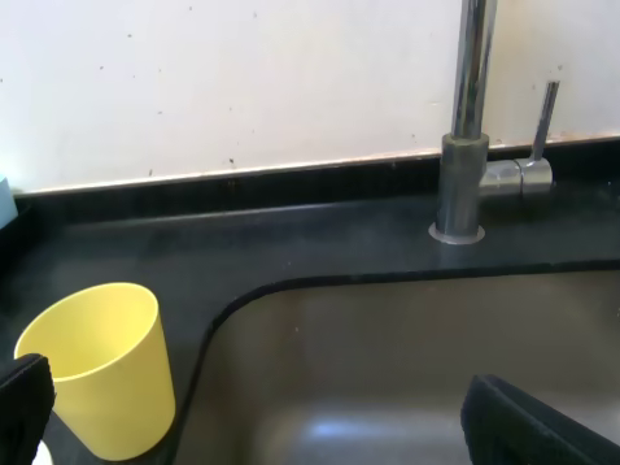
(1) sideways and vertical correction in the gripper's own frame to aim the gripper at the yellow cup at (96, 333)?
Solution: 10.5 cm left, 10.4 cm down
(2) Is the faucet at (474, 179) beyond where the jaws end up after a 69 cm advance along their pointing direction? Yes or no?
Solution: No
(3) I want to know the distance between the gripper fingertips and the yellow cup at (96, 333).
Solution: 20.1 cm
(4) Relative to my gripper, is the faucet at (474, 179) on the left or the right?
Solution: Right
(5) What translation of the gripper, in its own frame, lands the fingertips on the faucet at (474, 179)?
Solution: 18.4 cm right, 5.5 cm down, 28.5 cm forward
